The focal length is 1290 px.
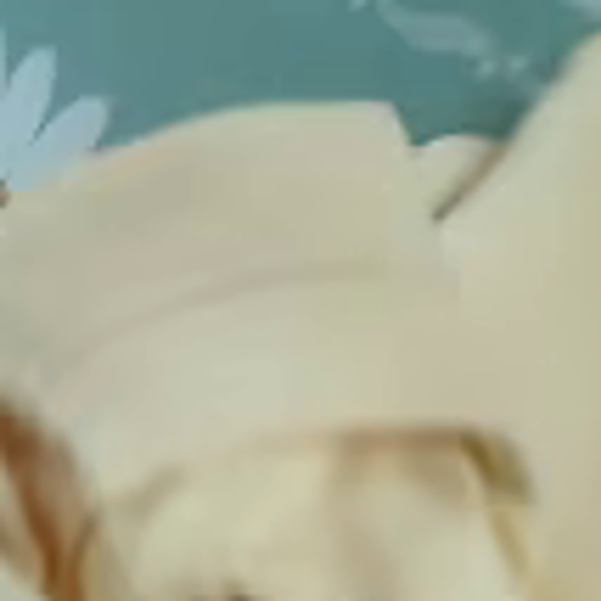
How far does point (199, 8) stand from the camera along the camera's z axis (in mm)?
340

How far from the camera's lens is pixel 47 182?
1.155 feet

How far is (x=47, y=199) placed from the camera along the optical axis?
34.6 cm

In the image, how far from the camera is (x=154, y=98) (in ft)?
1.14

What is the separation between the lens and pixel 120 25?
35.0 cm

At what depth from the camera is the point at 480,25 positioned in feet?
1.03

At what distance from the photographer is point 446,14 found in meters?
0.32
